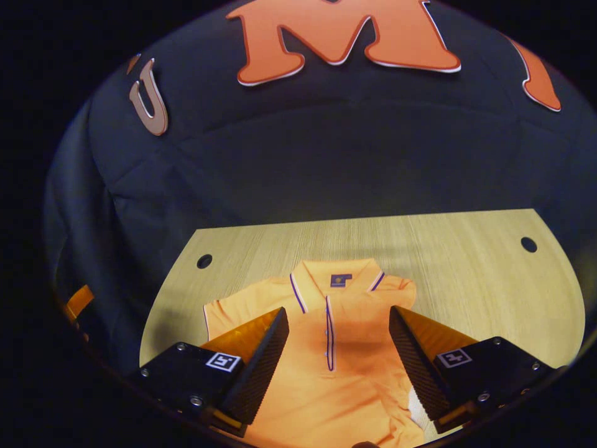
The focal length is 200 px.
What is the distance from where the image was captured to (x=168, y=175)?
0.485 metres

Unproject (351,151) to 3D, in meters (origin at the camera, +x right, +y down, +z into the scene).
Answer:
(0.096, -0.157, 0.345)

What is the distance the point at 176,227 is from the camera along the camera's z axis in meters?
0.646

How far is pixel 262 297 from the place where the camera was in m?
0.366

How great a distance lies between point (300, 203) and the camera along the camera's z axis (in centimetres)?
48.7

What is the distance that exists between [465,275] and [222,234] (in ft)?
2.133

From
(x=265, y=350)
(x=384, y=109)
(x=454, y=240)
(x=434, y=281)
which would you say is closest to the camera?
(x=265, y=350)

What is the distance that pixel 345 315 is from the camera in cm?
29.4

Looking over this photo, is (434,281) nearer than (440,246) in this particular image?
Yes

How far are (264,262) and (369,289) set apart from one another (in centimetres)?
24.8

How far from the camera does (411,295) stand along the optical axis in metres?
0.285

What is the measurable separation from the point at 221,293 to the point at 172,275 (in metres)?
0.231

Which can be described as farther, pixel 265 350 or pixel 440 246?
pixel 440 246

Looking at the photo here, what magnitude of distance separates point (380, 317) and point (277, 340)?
9.08 inches

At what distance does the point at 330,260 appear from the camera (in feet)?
1.350

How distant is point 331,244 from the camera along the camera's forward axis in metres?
0.448

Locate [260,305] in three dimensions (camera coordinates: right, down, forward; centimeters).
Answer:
(-7.8, 17.5, 35.3)

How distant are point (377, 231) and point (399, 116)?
0.295 meters

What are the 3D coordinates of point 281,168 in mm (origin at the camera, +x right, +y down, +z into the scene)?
(-39, -133, 413)

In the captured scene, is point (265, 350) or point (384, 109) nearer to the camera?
point (265, 350)

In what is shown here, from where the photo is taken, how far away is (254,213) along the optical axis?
544 mm

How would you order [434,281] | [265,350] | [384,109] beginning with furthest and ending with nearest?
[434,281], [384,109], [265,350]

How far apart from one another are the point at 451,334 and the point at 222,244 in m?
0.575
